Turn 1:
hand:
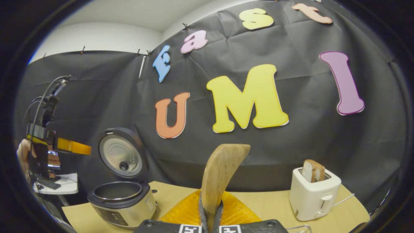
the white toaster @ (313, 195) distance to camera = 21 cm
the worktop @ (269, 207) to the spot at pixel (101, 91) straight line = 150 cm
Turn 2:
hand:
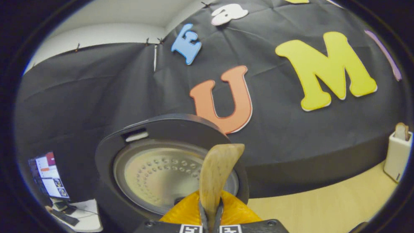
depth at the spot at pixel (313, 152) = 38 cm
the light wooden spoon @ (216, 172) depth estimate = 9 cm
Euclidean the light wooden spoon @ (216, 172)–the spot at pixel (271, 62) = 56 cm
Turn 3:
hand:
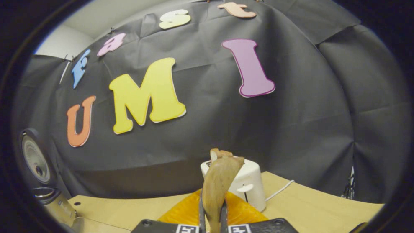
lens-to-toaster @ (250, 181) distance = 23 cm
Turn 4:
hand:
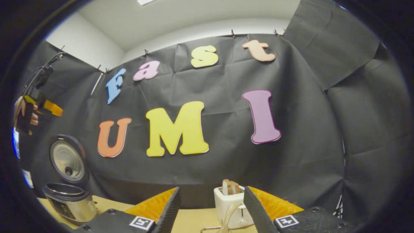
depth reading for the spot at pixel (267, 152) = 59 cm
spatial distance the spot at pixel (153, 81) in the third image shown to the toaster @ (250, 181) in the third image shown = 54 cm
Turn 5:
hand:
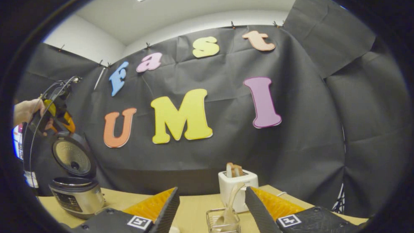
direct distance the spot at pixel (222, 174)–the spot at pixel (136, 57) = 131 cm
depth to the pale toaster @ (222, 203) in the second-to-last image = 35 cm
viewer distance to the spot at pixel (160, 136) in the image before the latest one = 71 cm
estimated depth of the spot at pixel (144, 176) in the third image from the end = 46 cm
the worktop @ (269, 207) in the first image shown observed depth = 36 cm
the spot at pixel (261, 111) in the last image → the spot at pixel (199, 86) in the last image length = 39 cm
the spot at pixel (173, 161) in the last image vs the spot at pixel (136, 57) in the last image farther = the spot at pixel (136, 57) in the last image
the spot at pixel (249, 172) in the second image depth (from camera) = 52 cm
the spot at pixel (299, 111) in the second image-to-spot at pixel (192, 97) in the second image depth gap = 33 cm
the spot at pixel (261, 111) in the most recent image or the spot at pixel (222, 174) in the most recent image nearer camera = the spot at pixel (222, 174) in the most recent image
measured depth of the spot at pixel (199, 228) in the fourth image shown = 34 cm
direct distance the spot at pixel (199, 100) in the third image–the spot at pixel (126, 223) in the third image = 56 cm
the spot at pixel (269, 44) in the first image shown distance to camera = 55 cm
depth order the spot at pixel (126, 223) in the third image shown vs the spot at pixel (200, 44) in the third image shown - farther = the spot at pixel (200, 44) in the third image shown
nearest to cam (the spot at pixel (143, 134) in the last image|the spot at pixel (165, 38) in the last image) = the spot at pixel (143, 134) in the last image
